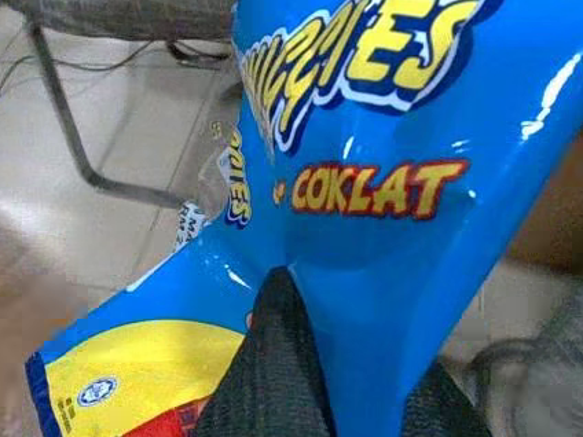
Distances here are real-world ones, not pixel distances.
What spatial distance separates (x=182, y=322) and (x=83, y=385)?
2.6 centimetres

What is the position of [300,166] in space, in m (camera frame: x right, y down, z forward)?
(0.001, -0.007, 0.081)

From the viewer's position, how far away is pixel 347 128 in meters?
0.07

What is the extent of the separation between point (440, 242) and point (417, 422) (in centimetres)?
2.1

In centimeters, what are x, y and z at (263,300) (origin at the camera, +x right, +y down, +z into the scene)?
(-0.4, 1.4, 9.0)

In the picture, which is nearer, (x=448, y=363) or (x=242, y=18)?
(x=242, y=18)

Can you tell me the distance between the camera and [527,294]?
0.83 m

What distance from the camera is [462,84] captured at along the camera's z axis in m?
0.06

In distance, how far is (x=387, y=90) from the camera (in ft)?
0.23

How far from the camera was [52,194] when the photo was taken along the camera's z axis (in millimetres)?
1064

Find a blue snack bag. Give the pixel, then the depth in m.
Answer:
[396,198], 0.065 m

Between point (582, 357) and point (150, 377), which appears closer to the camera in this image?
point (150, 377)

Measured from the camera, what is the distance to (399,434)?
0.201ft

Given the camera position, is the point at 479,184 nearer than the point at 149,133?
Yes

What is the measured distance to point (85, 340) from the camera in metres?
0.13

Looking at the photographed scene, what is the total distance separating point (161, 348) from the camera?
0.12 metres

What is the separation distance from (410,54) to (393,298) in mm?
30
